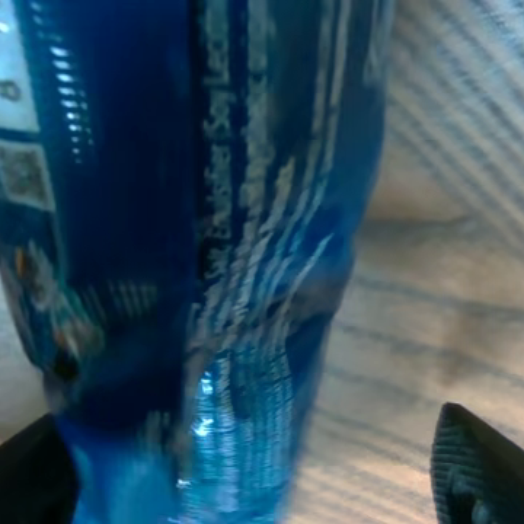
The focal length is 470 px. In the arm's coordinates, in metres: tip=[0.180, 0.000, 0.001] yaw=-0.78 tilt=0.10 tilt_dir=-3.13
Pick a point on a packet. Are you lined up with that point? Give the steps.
Packet: at (207, 219)
Going straight down, the gripper lands at: (252, 384)
Offset right in the picture ≈ -0.004 m
Offset up in the picture ≈ 0.054 m
Picture right, in the arm's axes = (cos(yaw), sin(yaw)) = (cos(-0.78), sin(-0.78)) = (0.711, -0.703)
Picture up, in the arm's axes = (-sin(yaw), cos(yaw)) = (0.703, 0.711)
Move = offset right × picture right + offset up × picture up = -0.004 × (0.711, -0.703) + 0.054 × (0.703, 0.711) = (0.035, 0.041) m
Target = tip + move = (0.180, 0.000) + (0.035, 0.041) = (0.215, 0.041) m
Length of the move = √(0.035² + 0.041²) = 0.054 m
Lined up (within 0.02 m)? 0.054 ≥ 0.02, so no
